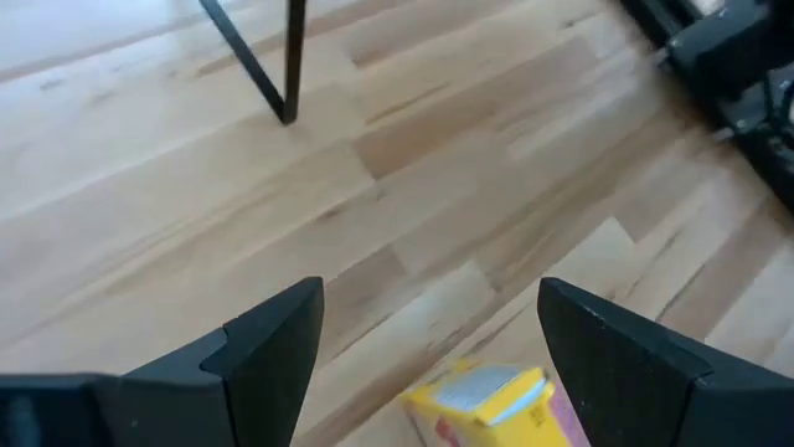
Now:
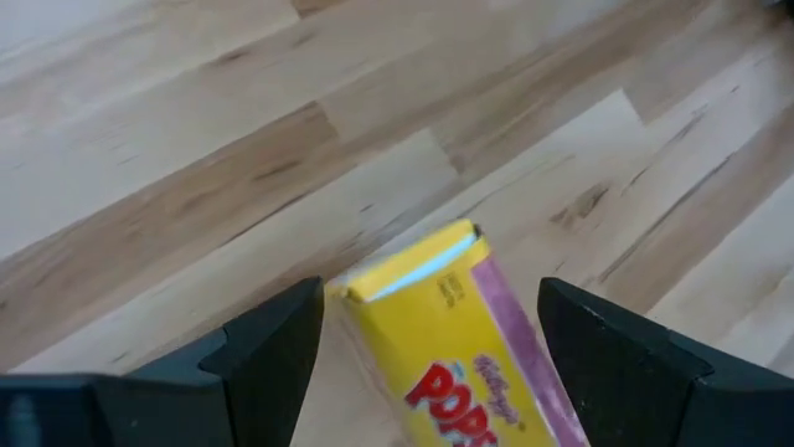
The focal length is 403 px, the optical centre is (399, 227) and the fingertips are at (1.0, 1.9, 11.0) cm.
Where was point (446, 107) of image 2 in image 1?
[485, 240]
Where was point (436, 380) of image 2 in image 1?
out of view
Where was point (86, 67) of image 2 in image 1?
[229, 231]
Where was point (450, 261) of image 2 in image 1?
[534, 398]
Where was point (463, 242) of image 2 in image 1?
[538, 384]
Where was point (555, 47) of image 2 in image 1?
[561, 186]
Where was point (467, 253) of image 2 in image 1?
[542, 392]
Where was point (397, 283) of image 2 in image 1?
[504, 413]
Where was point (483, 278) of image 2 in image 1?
[554, 407]
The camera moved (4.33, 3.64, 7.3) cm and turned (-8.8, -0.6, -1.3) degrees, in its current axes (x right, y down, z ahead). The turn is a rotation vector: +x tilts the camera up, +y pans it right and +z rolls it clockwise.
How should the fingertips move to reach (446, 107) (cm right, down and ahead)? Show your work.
Match in image 1: (485, 240)
Lens distortion: small
Corrected for the turn = (485, 240) rotated by (8.8, 0.6, 1.3) degrees = (490, 180)
Parallax in y = 180 - 107 = 73 px
Pixels from centre = 180 - 227 = -47 px
Depth = (focal length * move down - pixels from centre * move ahead) / parallax = (403 * 3.64 - (-47) * 7.3) / 73 = (1466.92 - (-343.1)) / 73 = 1810.02 / 73 = 24.8 cm
Right of the camera = (x - centre x) * depth / focal length = (446 - 399) * 24.8 / 403 = 2.9 cm
Down from the camera = (y - centre y) * depth / focal length = (107 - 227) * 24.8 / 403 = -7.4 cm
From the fingertips = (right, down, depth) - fingertips = (2.9, -7.4, 24.8) - (1.0, 1.9, 11.0) = (1.9, -9.3, 13.8) cm
Between the fingers? no
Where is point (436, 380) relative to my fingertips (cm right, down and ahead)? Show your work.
Match in image 1: out of view, so can't triangulate
Estimated depth ≈ 9.3 cm
Right of the camera = (x - centre x) * depth / focal length = (436 - 399) * 9.3 / 403 = 0.9 cm
Down from the camera = (y - centre y) * depth / focal length = (380 - 227) * 9.3 / 403 = 3.5 cm
From the fingertips = (right, down, depth) - fingertips = (0.9, 3.5, 9.3) - (1.0, 1.9, 11.0) = (-0.1, 1.6, -1.7) cm
Between the fingers? maybe
